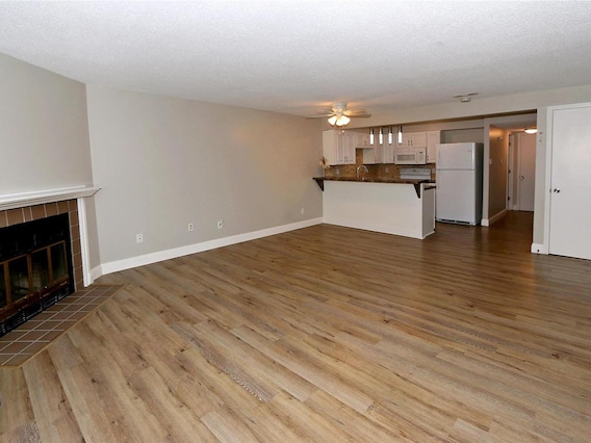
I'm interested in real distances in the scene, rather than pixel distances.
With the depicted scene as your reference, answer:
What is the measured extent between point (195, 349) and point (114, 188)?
283 centimetres

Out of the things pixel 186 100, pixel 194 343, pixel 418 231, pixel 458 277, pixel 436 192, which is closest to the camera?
pixel 194 343

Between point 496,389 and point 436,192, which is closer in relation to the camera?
point 496,389

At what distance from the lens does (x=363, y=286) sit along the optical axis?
3.91 metres

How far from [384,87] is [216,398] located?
395cm

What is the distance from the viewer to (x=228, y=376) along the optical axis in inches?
90.9

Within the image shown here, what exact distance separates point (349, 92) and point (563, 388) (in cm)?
384

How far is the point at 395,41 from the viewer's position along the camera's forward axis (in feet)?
9.21

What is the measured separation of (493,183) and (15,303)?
844cm

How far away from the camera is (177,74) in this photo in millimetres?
3733

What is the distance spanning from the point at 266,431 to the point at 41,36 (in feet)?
10.2

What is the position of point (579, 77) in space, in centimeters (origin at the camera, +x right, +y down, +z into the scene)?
(329, -167, 410)

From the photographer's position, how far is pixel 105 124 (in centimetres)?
441

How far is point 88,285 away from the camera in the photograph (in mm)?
4114

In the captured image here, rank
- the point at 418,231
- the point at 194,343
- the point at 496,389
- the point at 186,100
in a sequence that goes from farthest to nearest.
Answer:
1. the point at 418,231
2. the point at 186,100
3. the point at 194,343
4. the point at 496,389

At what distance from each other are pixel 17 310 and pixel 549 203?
635cm

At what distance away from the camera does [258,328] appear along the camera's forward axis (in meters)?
2.99

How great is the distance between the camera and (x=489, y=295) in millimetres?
3534

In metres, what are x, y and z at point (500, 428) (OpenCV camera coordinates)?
(1.04, 1.05, 1.79)

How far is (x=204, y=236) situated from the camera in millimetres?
5642

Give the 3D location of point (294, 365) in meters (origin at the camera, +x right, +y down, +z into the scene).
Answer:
(0.00, 0.98, 2.42)

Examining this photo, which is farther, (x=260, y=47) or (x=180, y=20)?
(x=260, y=47)

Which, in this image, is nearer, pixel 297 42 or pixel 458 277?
pixel 297 42
